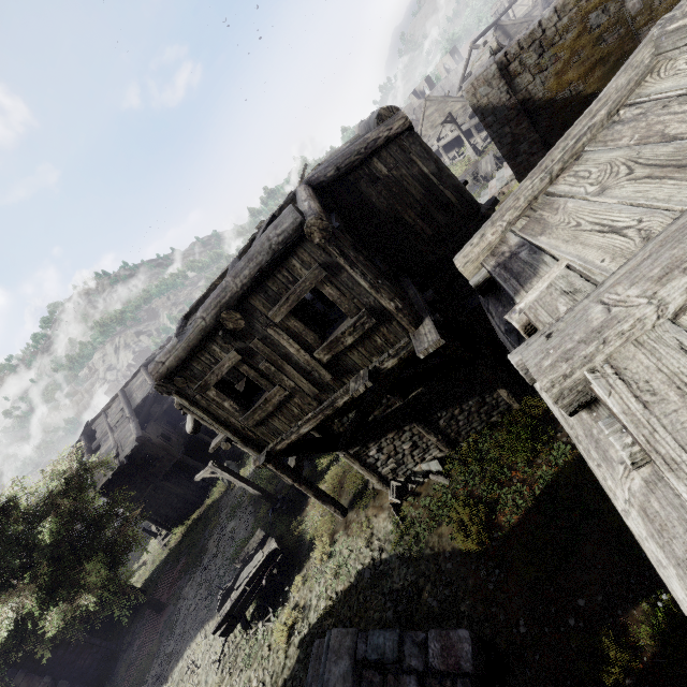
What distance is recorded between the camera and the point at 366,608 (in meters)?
9.06

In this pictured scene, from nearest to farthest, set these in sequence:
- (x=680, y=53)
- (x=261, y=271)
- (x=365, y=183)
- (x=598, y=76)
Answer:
(x=680, y=53) < (x=261, y=271) < (x=365, y=183) < (x=598, y=76)

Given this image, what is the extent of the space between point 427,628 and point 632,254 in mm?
8669

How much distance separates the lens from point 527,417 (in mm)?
9414

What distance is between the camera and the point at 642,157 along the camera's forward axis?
2271mm

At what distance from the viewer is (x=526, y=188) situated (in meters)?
3.37

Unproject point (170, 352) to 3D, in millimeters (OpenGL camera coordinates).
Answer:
(-3365, -177, -6668)

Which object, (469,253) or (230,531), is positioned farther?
(230,531)

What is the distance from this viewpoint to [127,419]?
83.7 feet

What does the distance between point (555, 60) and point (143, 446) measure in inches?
1189

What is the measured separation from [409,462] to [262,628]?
767 centimetres

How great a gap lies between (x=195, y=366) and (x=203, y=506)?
23.2 metres

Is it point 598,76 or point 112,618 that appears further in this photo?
point 112,618

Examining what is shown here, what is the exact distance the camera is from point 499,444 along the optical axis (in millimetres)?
9398

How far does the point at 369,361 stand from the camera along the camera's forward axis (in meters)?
6.70

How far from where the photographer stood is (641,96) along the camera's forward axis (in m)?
2.77

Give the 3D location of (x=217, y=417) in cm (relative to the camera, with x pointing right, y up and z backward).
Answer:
(-272, -158, -739)

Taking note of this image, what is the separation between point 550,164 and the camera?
10.7ft

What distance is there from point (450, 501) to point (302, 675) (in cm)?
611

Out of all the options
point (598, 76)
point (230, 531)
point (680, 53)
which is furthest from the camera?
point (230, 531)

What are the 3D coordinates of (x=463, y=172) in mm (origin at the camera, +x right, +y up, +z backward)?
(11335, 16215, -32531)

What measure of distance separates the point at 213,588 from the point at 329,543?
28.0 ft

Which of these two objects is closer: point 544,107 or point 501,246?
point 501,246
